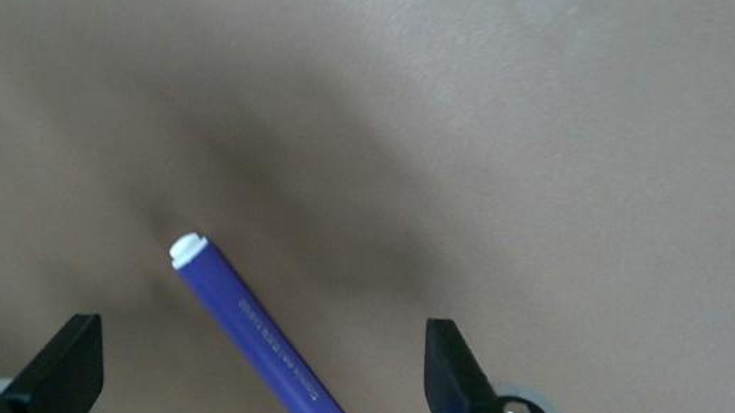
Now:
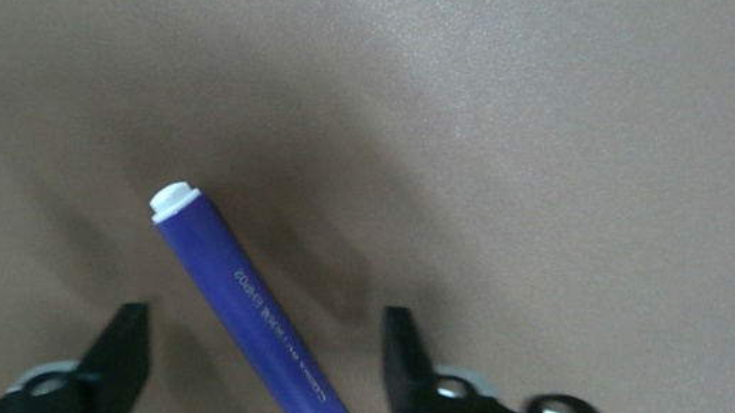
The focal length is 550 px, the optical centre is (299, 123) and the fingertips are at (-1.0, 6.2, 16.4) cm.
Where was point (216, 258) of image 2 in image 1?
[223, 292]
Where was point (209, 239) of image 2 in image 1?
[218, 280]
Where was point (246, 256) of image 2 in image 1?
[249, 290]
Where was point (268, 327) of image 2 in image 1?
[266, 344]
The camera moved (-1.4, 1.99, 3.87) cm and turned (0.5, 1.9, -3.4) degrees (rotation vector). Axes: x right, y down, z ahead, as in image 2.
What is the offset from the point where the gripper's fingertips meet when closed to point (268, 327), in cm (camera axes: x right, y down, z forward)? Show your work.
Match in image 1: (266, 344)
Lens distortion: small
With the camera's turn undone = (266, 344) rotated by (-0.5, -1.9, 3.4) degrees = (234, 347)
Shift in x = 234 - 268 = -34 px
Pixels from centre = 234 - 299 = -65 px
Depth = (focal length * move right - pixels from centre * move ahead) / shift = (550 * (-1.4) - (-65) * 3.87) / (-34) = (-770 - (-251.55)) / (-34) = -518.45 / (-34) = 15.2 cm
Right of the camera = (x - centre x) * depth / focal length = (268 - 299) * 15.2 / 550 = -0.9 cm
Down from the camera = (y - centre y) * depth / focal length = (327 - 123) * 15.2 / 550 = 5.6 cm
Offset = (right, down, depth) - fingertips = (-0.9, 5.6, 15.2) - (-1.0, 6.2, 16.4) = (0.1, -0.6, -1.2) cm
Would closing now pinch that exact spot? yes
